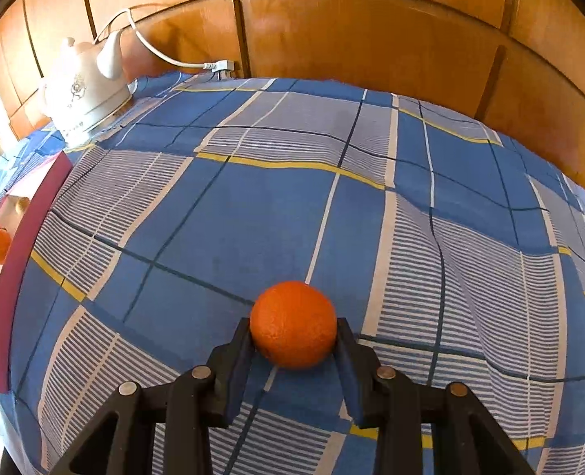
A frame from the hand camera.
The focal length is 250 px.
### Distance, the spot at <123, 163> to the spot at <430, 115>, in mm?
Estimated: 362 millimetres.

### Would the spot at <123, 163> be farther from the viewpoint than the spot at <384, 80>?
No.

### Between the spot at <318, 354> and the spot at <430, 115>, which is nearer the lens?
The spot at <318, 354> is nearer the lens.

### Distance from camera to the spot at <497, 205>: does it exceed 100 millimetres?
Yes.

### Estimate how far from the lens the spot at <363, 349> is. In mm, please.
It's 88 millimetres away.

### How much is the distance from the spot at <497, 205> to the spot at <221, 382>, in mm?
246 millimetres or so.

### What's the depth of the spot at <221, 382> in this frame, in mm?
The spot at <221, 382> sits about 68 millimetres away.

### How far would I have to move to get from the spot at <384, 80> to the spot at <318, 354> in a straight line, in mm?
The distance is about 375 millimetres.

